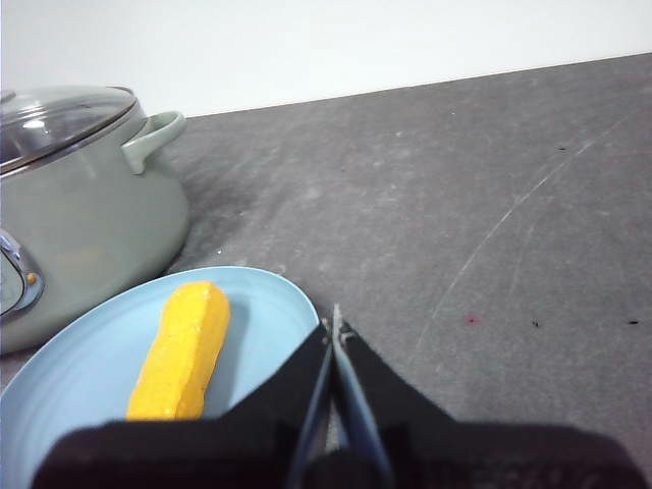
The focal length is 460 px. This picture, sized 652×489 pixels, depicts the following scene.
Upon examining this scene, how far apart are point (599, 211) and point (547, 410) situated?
0.629ft

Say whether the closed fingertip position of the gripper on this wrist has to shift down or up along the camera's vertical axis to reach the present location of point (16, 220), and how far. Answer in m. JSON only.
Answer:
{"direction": "up", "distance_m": 0.040}

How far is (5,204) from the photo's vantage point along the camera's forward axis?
0.29m

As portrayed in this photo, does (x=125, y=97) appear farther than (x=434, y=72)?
No

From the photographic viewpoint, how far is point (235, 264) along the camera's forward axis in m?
0.40

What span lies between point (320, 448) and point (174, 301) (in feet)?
0.73

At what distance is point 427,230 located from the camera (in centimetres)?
38.3

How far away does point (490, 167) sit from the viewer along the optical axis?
450mm

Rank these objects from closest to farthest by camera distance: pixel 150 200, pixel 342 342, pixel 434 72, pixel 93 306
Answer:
pixel 342 342 → pixel 93 306 → pixel 150 200 → pixel 434 72

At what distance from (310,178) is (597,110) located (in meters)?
0.33

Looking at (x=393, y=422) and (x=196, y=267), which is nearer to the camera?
(x=393, y=422)

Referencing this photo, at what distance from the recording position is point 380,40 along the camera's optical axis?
0.70m

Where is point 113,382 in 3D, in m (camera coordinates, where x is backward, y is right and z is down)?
(-0.300, -0.143, 0.091)

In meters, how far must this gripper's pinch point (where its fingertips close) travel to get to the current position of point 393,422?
0.06

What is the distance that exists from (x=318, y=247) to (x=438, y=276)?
0.369ft

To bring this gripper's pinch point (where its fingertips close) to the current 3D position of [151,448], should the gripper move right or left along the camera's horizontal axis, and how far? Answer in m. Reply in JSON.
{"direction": "left", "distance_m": 0.021}

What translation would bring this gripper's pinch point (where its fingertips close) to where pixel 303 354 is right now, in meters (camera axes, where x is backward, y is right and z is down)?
(0.029, -0.007, -0.001)

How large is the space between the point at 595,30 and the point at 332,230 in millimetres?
500

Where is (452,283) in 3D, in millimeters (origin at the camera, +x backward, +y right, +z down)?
(-321, 83, 28)

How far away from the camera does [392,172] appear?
48.7cm

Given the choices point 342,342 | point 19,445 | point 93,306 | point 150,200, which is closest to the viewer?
point 342,342

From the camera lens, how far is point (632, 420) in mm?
217

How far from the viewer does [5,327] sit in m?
0.31

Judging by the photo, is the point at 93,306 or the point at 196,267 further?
the point at 196,267

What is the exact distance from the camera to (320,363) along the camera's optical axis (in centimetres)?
10.1

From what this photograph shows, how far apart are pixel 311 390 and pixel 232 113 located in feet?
2.54

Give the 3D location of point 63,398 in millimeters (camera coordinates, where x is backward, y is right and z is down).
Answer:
(-295, -173, 100)
